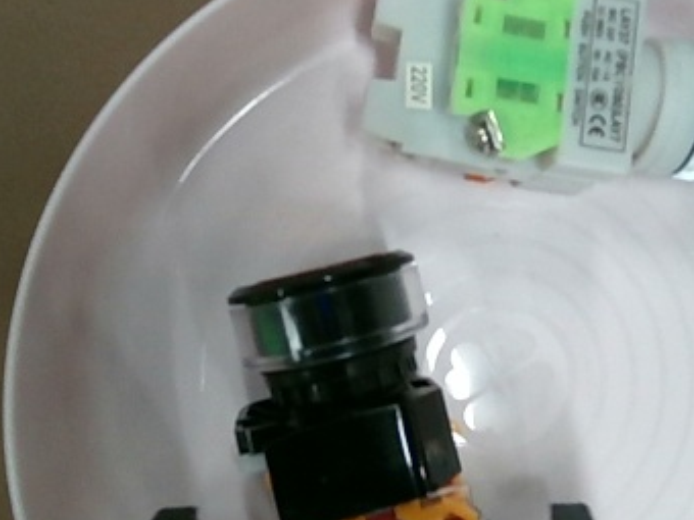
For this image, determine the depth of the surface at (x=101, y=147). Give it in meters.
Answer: 0.146 m.
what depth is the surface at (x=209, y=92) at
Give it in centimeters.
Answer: 15.4 cm.
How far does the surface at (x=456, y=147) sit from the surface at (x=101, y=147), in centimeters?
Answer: 6.4 cm.
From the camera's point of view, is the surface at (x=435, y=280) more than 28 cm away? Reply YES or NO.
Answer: NO.
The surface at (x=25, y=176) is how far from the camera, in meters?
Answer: 0.160 m.
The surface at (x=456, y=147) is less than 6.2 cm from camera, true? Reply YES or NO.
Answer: NO.
